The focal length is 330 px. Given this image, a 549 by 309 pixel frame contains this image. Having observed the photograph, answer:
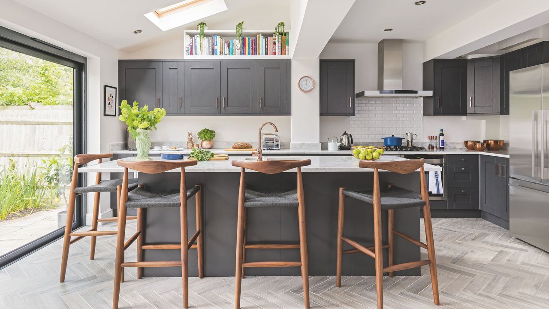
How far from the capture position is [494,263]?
314 cm

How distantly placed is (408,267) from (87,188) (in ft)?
8.64

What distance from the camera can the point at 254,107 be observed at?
510 centimetres

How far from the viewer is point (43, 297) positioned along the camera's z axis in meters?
2.46

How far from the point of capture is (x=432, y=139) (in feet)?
18.1

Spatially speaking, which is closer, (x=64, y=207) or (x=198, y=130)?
(x=64, y=207)

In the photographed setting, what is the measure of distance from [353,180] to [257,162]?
1007 millimetres

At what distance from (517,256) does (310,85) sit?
3296 millimetres

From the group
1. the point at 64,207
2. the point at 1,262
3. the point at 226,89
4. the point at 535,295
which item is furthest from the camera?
the point at 226,89

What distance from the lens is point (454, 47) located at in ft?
15.3

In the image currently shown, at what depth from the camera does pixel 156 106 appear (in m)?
5.11

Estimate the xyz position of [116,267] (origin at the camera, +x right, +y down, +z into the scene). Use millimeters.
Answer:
(-1066, 761, 2232)

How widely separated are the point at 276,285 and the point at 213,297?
0.51 meters

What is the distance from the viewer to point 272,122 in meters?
5.46

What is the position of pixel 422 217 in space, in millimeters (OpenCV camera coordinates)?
(2197, 932, 4895)

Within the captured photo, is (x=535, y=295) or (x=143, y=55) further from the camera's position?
(x=143, y=55)

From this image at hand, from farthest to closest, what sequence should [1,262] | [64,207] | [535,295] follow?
[64,207]
[1,262]
[535,295]

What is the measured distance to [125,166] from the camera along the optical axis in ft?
7.35

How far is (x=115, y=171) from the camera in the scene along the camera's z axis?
2.49m

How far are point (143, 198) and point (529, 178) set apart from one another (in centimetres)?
384

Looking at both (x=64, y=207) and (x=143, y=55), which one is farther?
(x=143, y=55)

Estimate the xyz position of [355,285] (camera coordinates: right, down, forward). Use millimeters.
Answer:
(647, 1049, 2643)

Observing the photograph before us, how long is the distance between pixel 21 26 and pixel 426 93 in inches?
203
